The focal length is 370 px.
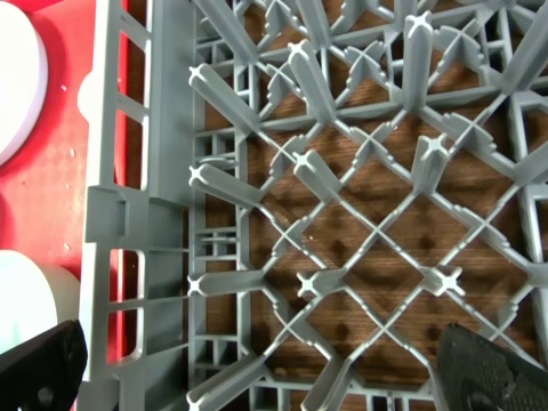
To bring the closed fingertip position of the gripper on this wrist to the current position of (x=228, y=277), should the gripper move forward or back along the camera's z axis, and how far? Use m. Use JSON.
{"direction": "forward", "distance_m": 0.095}

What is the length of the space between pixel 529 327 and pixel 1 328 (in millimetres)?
385

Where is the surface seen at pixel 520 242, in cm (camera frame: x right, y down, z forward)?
(13.4, 2.0, 20.5)

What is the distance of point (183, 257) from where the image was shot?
0.841 feet

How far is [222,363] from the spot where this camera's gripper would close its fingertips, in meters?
0.165

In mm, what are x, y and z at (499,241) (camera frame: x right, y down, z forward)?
(117, 19, 196)

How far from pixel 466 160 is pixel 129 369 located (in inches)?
8.86

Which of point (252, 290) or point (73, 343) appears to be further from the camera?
point (252, 290)

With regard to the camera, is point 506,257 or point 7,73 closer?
point 506,257

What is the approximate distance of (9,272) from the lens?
29.9cm

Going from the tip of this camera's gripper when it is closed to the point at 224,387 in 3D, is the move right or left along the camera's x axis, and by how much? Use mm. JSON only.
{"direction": "left", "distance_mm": 20}

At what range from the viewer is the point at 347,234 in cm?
23.8

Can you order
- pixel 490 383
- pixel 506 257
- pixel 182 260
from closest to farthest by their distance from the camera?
1. pixel 490 383
2. pixel 506 257
3. pixel 182 260

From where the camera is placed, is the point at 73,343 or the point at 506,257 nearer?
the point at 73,343

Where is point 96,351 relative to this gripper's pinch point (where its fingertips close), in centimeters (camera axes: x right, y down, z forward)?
(-8.2, 3.6, 8.0)

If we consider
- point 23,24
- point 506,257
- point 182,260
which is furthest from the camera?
point 23,24

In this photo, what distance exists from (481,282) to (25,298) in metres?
0.352

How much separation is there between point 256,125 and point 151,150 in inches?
2.79

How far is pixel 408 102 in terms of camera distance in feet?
0.709

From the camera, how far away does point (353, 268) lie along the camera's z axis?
235mm

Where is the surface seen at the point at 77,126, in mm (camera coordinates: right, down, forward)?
(-178, -72, 327)

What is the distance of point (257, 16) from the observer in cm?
27.7

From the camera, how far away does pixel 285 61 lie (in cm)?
25.9

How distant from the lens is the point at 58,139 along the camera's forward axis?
1.089 feet

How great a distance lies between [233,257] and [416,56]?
15.9cm

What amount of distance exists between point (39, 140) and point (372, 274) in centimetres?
32.0

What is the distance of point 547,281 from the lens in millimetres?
176
